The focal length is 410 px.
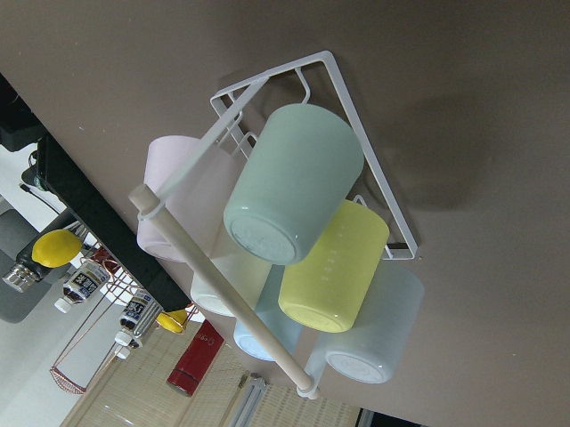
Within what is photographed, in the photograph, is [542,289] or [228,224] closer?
[228,224]

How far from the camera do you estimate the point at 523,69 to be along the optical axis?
27.3cm

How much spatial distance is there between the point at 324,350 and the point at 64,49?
0.41 metres

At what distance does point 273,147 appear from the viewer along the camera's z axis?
0.823 feet

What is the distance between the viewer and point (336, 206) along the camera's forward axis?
26.1cm

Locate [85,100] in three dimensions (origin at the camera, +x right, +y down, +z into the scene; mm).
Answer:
(-241, -139, 499)

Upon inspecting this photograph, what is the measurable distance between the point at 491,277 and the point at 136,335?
62.5 cm

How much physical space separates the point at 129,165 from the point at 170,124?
5.18 inches

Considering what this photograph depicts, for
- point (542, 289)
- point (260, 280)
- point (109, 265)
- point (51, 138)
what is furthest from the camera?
point (109, 265)

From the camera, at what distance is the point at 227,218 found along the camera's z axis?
0.25 meters

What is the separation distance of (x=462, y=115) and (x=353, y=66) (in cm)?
9.1

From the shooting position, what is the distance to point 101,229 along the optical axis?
2.179ft

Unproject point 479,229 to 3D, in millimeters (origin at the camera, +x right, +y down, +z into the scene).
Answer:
(180, 13, 384)

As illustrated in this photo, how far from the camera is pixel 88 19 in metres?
0.40

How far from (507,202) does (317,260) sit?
18.0cm

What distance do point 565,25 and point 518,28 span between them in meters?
0.03

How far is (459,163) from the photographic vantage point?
0.34 metres

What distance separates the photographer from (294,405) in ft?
3.93

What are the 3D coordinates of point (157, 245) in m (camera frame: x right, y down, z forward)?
(-0.096, 0.022, 0.310)

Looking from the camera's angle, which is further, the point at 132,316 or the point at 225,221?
the point at 132,316

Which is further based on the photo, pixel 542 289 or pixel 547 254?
pixel 542 289

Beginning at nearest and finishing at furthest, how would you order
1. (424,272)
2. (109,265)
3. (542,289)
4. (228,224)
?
(228,224), (542,289), (424,272), (109,265)

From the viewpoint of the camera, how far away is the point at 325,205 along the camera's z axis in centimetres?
24.8
